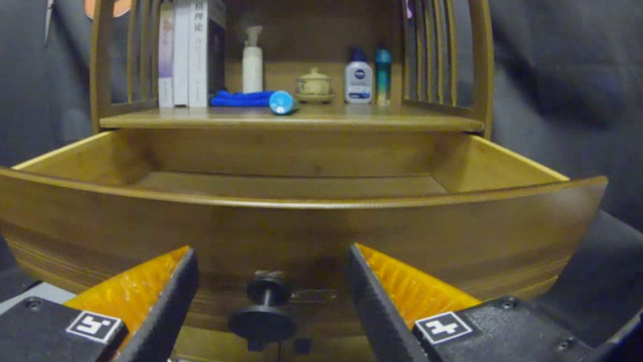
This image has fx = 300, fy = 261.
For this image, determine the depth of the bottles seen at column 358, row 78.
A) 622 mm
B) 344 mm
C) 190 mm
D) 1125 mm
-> A
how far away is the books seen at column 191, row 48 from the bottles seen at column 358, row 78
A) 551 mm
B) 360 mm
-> B
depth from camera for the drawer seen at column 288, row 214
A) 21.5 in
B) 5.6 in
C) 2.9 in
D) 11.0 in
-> B
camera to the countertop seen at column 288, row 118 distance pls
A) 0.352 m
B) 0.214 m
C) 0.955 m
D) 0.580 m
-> A
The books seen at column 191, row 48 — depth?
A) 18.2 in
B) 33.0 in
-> A
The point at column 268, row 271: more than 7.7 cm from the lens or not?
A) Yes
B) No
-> A
